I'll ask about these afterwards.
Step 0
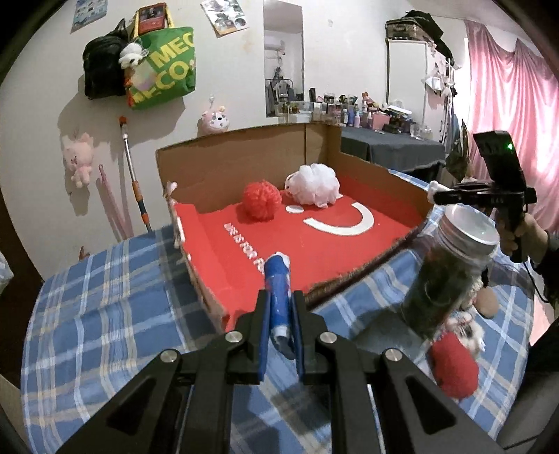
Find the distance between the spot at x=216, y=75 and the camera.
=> 856 millimeters
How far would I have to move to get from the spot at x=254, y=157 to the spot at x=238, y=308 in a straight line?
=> 277 millimeters
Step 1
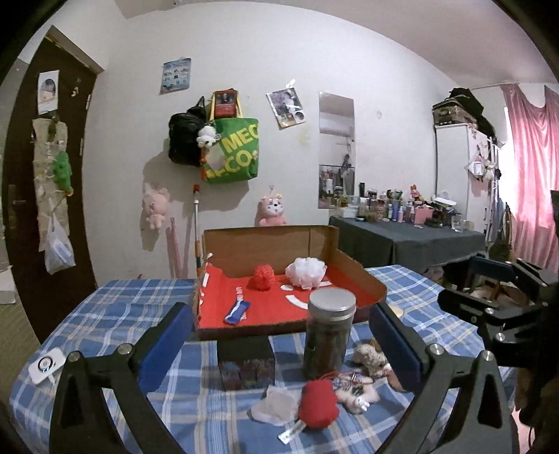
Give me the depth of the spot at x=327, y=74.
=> 1235 millimeters
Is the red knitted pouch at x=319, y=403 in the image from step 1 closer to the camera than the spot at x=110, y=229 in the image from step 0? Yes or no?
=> yes
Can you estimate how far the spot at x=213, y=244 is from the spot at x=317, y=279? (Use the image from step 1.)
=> 277 millimeters
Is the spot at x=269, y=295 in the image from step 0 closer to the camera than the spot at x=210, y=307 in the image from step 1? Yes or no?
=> yes
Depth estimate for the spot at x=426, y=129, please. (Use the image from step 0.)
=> 1142 millimeters
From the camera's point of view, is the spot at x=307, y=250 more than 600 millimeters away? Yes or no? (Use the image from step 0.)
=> no
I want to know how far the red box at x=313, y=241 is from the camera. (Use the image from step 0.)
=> 301 millimeters
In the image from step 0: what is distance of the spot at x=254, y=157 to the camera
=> 369 millimeters
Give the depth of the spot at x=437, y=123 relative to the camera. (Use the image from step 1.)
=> 1485 millimeters
